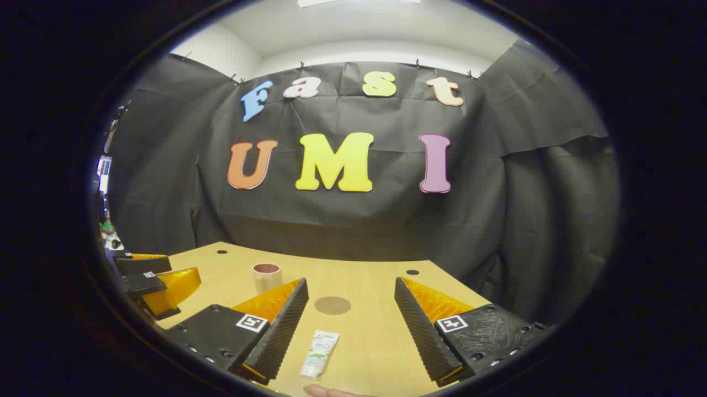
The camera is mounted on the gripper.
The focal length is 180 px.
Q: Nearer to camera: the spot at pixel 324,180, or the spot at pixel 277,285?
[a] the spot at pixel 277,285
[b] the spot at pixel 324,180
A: [a]
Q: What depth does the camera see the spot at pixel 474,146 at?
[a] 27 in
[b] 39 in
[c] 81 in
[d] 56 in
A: [a]
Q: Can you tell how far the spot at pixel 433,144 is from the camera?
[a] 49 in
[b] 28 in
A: [b]
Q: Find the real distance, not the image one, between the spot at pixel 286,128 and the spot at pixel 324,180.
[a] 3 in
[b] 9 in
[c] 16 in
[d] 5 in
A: [c]
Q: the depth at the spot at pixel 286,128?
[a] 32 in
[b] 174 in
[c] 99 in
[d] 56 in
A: [a]
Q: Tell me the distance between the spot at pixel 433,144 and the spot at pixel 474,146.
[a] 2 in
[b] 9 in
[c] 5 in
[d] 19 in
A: [b]
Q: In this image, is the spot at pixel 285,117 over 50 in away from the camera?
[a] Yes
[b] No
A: [b]
